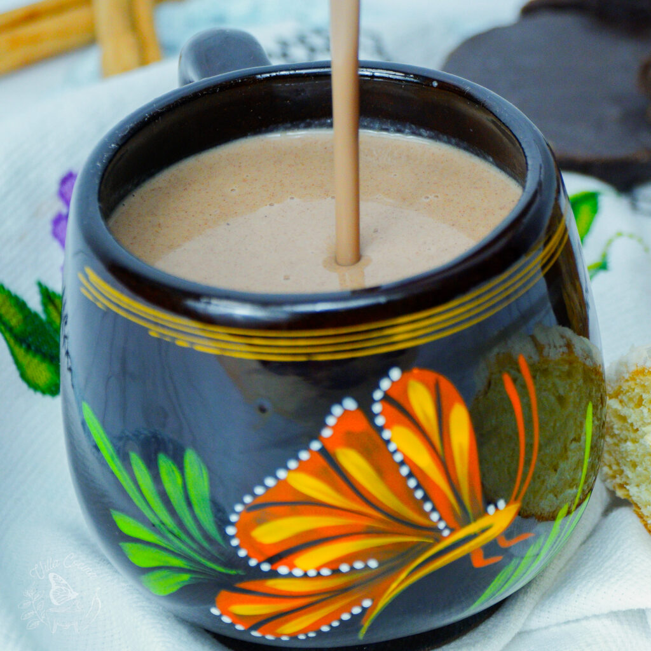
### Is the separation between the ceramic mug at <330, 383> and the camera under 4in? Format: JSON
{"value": false}

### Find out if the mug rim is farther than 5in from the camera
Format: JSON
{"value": true}

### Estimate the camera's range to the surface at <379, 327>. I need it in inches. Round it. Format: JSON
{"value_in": 9}

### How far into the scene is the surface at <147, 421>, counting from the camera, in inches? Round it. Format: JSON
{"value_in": 10}

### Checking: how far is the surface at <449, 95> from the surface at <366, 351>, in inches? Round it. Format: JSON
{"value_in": 3}

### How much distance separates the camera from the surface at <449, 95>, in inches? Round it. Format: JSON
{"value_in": 12}

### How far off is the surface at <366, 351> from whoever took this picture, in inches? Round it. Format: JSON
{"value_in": 9}

